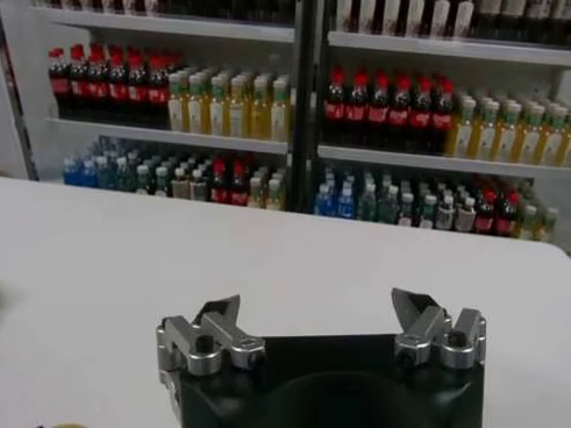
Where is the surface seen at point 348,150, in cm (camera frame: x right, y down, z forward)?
(21.1, -21.2, 128.3)

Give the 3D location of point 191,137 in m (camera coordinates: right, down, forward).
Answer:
(-0.325, -0.264, 1.361)

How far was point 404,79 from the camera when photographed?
4.061ft

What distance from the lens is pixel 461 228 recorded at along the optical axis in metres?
1.335

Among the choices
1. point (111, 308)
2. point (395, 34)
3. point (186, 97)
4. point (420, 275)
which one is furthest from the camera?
point (186, 97)

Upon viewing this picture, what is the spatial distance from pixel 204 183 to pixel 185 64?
1.612 feet

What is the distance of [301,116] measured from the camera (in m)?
1.203

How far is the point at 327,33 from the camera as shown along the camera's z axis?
1.165m

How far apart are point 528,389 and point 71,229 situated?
59.8 cm

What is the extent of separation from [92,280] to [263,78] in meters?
1.028

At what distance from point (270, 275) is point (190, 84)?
1036 mm

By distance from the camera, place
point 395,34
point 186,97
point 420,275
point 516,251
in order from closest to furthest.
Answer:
point 420,275
point 516,251
point 395,34
point 186,97

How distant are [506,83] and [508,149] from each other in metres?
0.395

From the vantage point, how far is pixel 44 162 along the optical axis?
1.486 m

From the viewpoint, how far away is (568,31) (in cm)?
111.3

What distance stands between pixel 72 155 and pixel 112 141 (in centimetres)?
18.5

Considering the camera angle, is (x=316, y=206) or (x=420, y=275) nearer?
(x=420, y=275)

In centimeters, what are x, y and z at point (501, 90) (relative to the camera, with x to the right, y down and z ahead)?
(84.7, -48.5, 145.6)

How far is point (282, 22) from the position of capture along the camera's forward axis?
124.2 centimetres

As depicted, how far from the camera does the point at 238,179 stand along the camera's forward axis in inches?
55.57

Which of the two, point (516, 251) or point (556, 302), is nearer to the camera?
point (556, 302)

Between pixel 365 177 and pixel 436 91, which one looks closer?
pixel 436 91

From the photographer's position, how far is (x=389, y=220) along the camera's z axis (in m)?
1.382
